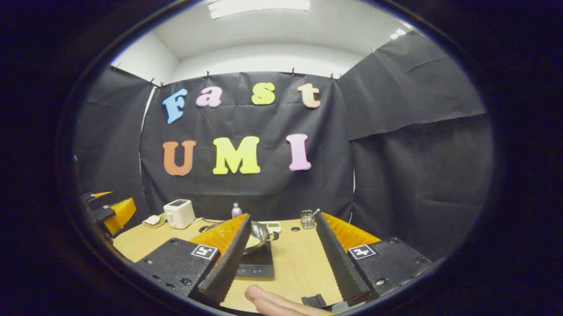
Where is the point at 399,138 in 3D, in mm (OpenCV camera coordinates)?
(643, -139, 570)

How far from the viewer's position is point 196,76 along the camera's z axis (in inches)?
36.36

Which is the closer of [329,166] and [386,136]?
[386,136]

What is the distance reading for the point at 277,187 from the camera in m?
1.005

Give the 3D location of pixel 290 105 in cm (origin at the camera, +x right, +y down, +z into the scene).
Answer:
(6.0, -50.7, 105.7)

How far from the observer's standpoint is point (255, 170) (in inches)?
39.70

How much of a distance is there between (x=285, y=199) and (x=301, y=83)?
3.721 feet

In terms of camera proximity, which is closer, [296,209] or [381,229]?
[381,229]

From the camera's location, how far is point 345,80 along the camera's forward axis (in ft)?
3.247

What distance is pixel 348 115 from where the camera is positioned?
1032 mm

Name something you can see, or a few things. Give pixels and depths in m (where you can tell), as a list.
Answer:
- sandwich (154, 220)
- pot (261, 234)
- white toaster (178, 214): 0.579 m
- cooktop (257, 267)

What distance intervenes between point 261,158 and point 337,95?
0.937m

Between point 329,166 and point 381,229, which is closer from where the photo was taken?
point 381,229

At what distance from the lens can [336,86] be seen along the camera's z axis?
3.641 ft

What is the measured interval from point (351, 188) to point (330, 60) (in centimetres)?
162.3

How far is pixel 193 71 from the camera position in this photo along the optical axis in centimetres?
91.3

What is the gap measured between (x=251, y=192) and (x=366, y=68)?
1.373 meters

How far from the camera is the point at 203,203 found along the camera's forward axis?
0.900 meters
